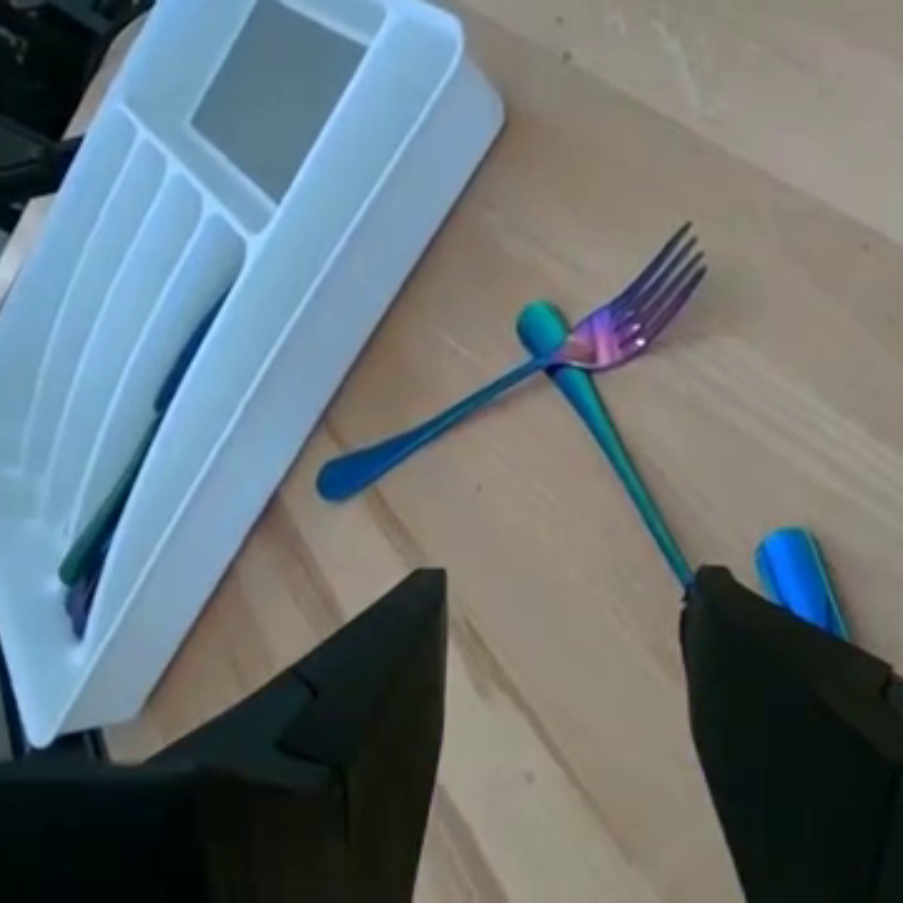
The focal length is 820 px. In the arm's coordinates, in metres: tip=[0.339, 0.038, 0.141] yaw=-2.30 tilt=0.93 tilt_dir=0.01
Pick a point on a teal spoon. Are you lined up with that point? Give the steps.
Teal spoon: at (593, 410)
Going straight down, the gripper lands at: (897, 637)
Offset right in the image ~ -0.088 m
Offset up in the image ~ 0.080 m
Image right, in the arm's axes = (cos(yaw), sin(yaw)) = (cos(-2.30), sin(-2.30)) = (-0.666, -0.746)
Image up, in the arm's axes = (-sin(yaw), cos(yaw)) = (0.746, -0.666)
Move = offset right * image right + offset up * image up = -0.088 * (-0.666, -0.746) + 0.080 * (0.746, -0.666) = (0.118, 0.012) m
Target = tip + move = (0.339, 0.038) + (0.118, 0.012) = (0.457, 0.050) m
Length of the move = sqrt(0.118**2 + 0.012**2) = 0.119 m
Lined up (within 0.02 m)? 0.119 >= 0.02, so no
